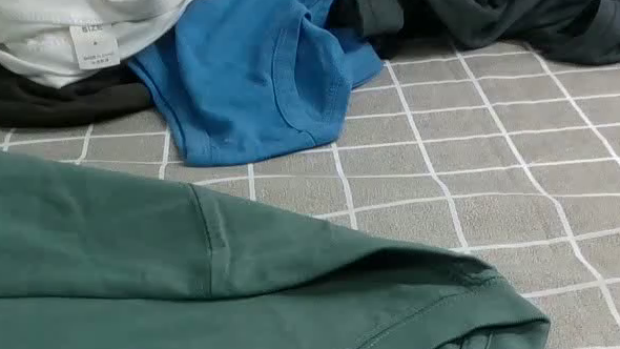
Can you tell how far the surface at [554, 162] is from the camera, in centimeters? Depth: 51 centimeters.
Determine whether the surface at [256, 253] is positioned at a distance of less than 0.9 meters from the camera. yes
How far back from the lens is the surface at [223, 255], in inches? Looks like 16 inches.
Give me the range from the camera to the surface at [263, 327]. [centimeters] The camera is 39 centimeters from the surface at [263, 327].
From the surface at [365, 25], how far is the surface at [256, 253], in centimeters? It's about 23 centimeters.
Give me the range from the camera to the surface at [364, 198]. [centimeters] It's 49 centimeters away.
